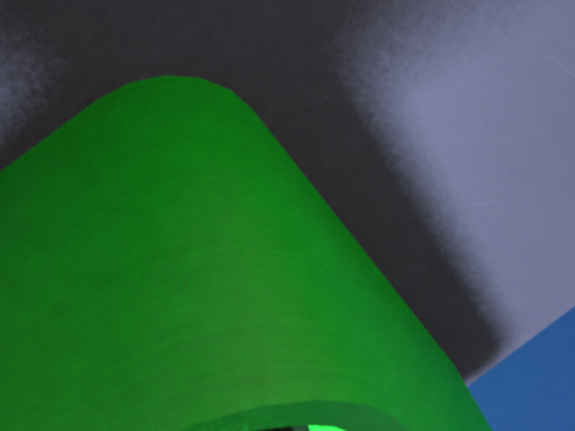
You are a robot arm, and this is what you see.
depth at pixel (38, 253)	7.4 centimeters
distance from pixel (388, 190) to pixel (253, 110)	3.9 centimeters
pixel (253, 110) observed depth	10.0 centimeters
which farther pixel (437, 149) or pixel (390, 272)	pixel (390, 272)
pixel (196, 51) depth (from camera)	8.9 centimeters
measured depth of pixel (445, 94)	11.1 centimeters
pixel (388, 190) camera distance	12.4 centimeters
